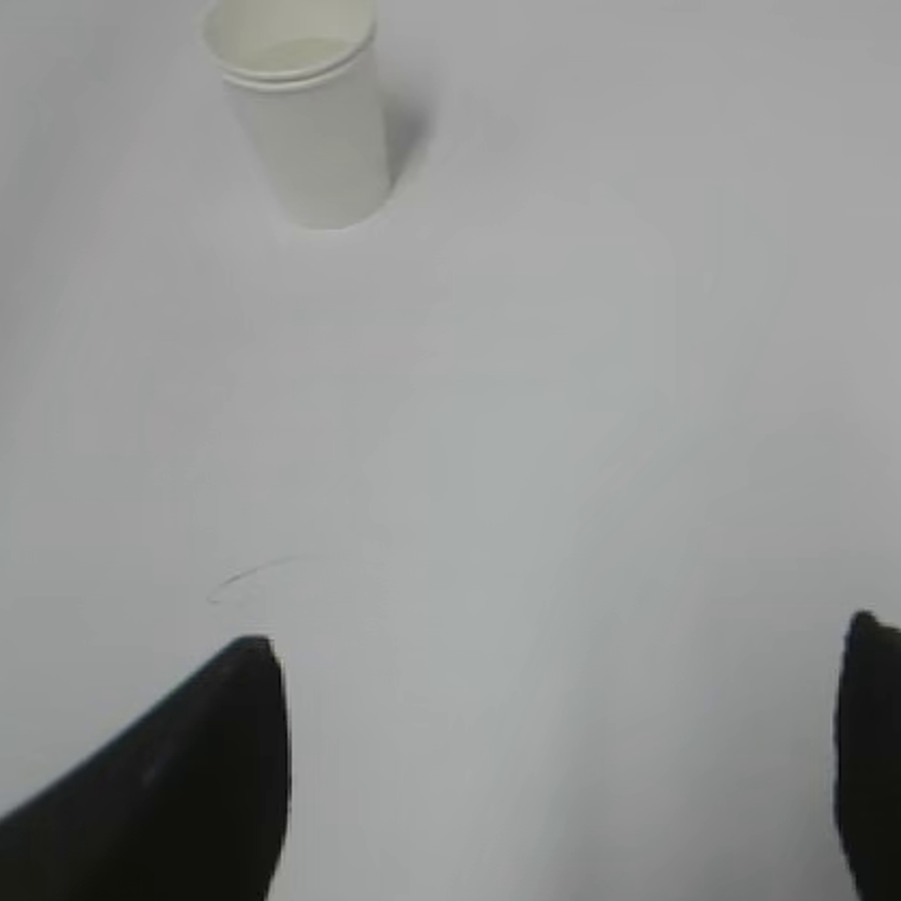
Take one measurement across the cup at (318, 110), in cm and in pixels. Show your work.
Real span ≈ 6.0 cm
Edge pixels: (239, 118), (380, 105)
Apparent span = √((380 − 239)² + (118 − 105)²) = 142 px
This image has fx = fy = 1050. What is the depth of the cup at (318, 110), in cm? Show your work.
Distance = focal length × real span / apparent span = 1050 × 6.0 / 142 = 44.4 cm
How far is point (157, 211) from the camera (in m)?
0.51
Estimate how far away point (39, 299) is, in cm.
47.5
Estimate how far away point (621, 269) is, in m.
0.47
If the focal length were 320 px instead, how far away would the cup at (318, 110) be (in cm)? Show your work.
Distance = focal length × real span / apparent span = 320 × 6.0 / 142 = 13.5 cm
